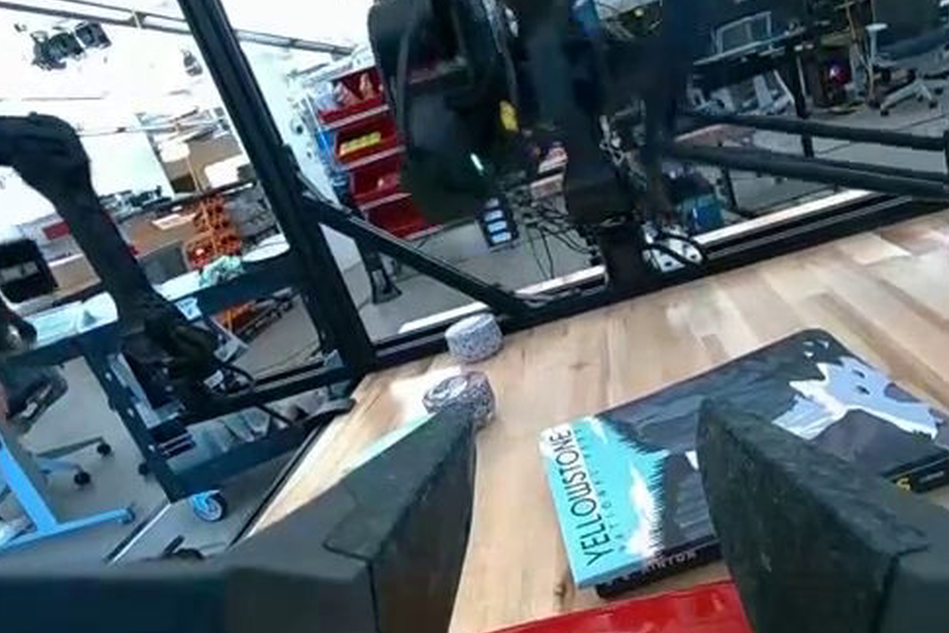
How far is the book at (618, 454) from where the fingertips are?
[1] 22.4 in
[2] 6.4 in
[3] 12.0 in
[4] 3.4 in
[3] 12.0 in
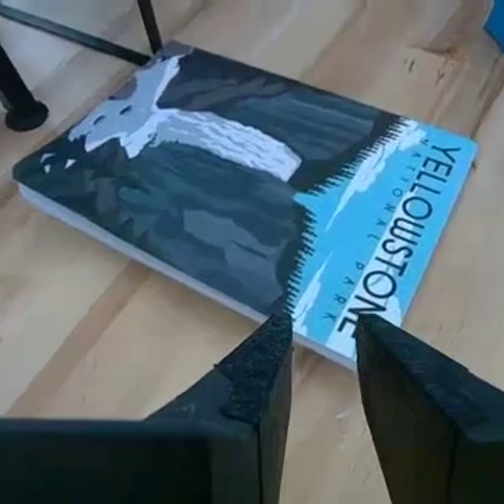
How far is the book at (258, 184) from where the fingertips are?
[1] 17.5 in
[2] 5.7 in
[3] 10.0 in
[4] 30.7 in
[2] 5.7 in
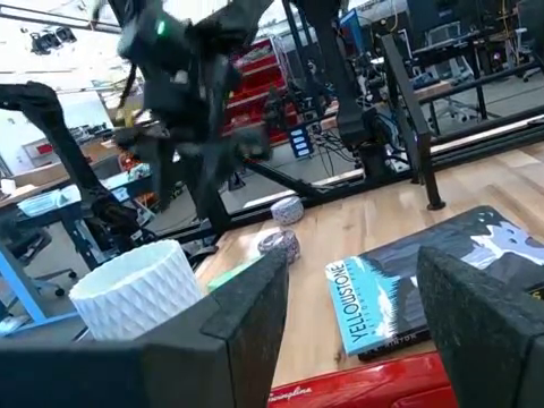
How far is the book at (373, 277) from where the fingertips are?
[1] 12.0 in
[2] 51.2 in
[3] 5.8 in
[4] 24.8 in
[1] 12.0 in
